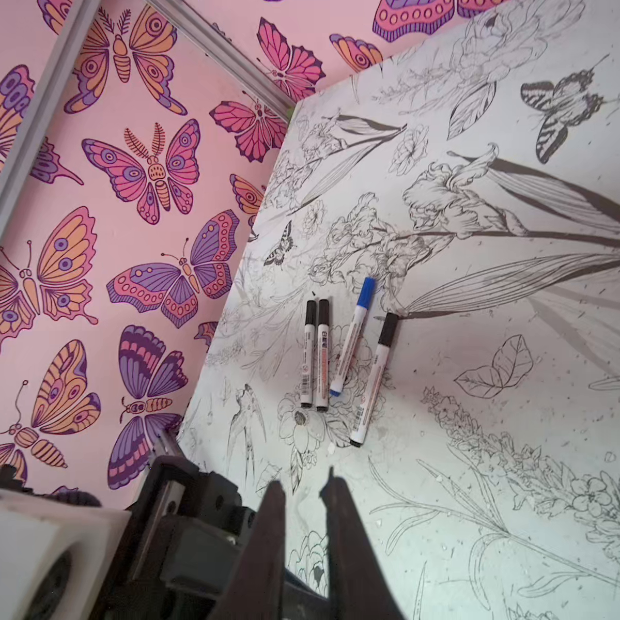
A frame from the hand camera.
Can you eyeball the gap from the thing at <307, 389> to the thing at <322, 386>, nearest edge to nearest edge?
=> 14 millimetres.
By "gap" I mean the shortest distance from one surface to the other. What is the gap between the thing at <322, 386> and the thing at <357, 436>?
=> 58 millimetres.
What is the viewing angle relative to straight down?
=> 52°.
